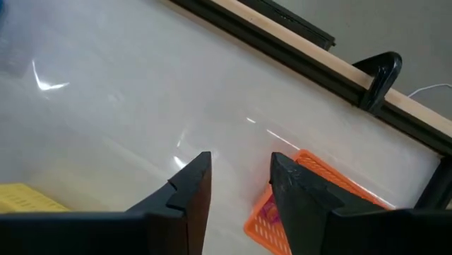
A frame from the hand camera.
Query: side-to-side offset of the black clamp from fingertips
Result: 0.176 meters right
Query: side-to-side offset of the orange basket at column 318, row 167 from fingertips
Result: 0.097 meters right
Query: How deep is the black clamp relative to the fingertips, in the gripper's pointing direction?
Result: 0.187 meters
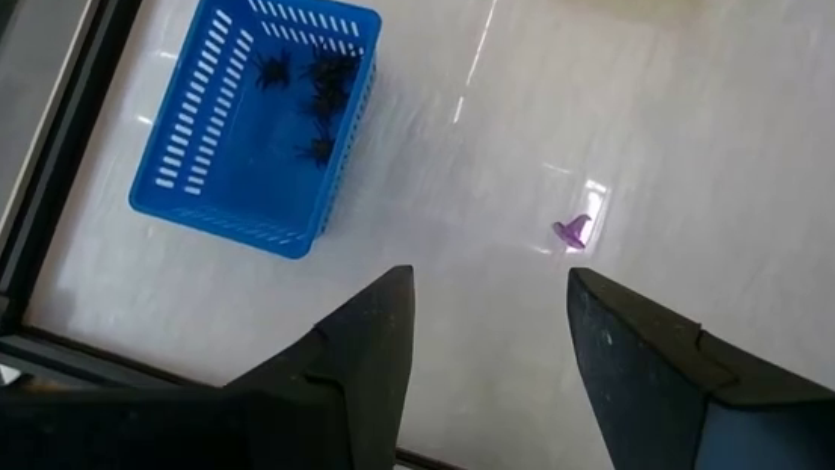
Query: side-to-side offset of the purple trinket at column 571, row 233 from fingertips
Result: 0.070 meters right
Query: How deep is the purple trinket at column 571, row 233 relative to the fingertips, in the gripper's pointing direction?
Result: 0.200 meters
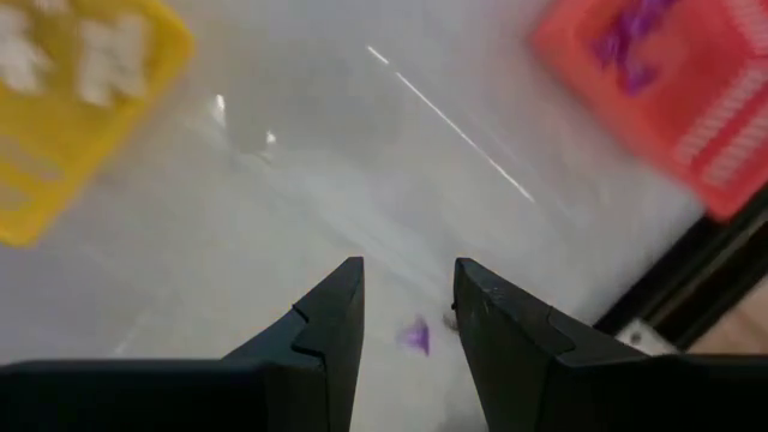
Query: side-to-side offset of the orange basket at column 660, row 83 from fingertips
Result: 0.161 meters right
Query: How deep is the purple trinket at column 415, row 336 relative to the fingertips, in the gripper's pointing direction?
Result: 0.132 meters
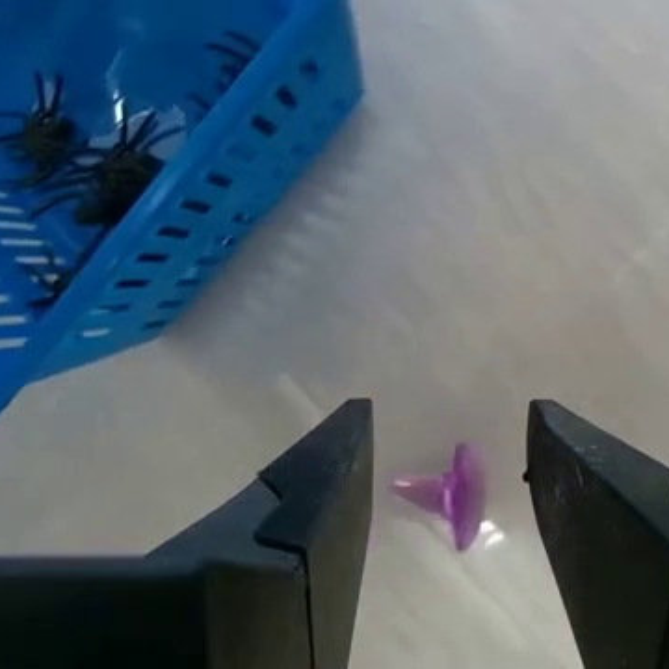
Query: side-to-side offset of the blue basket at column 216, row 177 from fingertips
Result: 0.048 meters left
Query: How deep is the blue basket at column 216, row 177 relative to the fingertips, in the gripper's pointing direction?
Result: 0.025 meters
